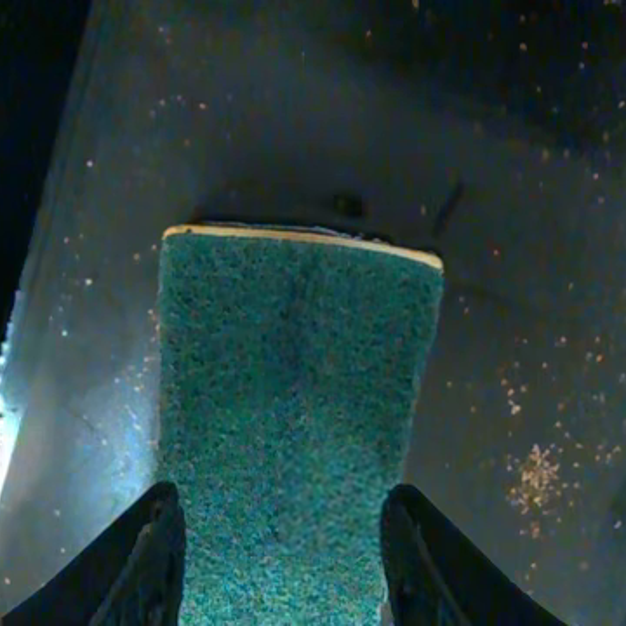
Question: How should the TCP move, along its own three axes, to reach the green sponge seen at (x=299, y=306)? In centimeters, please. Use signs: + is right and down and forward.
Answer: 0.4, -3.2, 1.4

